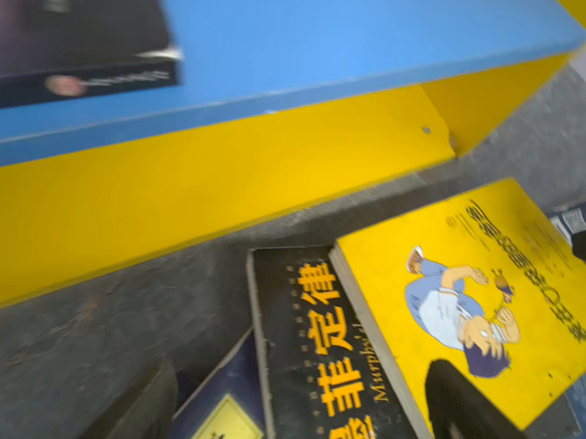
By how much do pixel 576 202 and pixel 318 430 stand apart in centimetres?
35.7

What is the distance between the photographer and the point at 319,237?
10.61 inches

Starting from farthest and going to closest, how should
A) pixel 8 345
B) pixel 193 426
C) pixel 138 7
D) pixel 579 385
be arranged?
pixel 579 385, pixel 8 345, pixel 193 426, pixel 138 7

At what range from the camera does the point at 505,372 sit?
7.96 inches

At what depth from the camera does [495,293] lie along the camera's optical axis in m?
0.228

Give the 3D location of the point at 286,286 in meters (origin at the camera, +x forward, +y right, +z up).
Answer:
(0.208, -0.004, -0.042)

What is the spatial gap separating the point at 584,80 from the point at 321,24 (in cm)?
53.6

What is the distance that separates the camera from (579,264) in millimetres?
261

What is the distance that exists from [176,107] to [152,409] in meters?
0.097

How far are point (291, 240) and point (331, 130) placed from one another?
0.116m

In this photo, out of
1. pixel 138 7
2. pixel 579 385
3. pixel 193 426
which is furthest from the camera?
pixel 579 385

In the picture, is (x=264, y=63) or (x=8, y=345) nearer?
(x=264, y=63)

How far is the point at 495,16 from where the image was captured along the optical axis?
0.192 metres

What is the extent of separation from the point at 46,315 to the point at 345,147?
0.269 meters

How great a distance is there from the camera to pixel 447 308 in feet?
0.700

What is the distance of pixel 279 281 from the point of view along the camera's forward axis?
209 millimetres

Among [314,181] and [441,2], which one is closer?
[441,2]

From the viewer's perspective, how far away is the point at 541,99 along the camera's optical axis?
1.350 ft

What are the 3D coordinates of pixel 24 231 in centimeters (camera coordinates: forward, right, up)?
(21.4, -18.8, -0.8)

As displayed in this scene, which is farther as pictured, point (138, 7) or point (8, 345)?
point (8, 345)

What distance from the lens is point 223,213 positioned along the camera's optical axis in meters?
0.250

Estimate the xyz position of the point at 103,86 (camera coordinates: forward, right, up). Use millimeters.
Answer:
(113, -71, 47)

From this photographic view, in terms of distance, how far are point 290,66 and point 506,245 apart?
0.229 metres
